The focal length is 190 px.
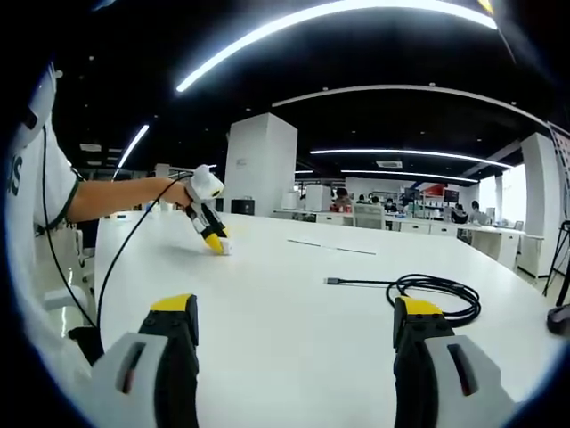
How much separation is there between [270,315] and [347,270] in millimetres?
217

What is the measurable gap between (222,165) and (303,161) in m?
2.36

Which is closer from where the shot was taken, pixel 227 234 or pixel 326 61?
pixel 227 234

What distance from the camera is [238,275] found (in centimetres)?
31.6

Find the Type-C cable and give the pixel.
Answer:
(434, 294)

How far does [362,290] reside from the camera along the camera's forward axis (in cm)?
27.4

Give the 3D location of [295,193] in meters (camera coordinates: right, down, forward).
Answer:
(0.010, -0.393, 3.047)

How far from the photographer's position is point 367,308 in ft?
0.71

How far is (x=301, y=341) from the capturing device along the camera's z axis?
0.16m

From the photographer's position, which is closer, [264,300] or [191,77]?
[264,300]

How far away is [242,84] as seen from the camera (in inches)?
93.60

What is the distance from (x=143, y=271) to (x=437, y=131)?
4705 mm

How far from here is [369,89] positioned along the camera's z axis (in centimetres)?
227.6

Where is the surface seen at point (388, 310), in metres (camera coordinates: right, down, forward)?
(0.125, 0.123, 0.205)

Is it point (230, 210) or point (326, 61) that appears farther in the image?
point (230, 210)

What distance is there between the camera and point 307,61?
1877 millimetres

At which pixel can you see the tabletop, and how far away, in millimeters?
(285, 303), 232 millimeters

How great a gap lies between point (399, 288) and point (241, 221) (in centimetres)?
101.7

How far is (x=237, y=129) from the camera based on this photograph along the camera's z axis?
3.49m
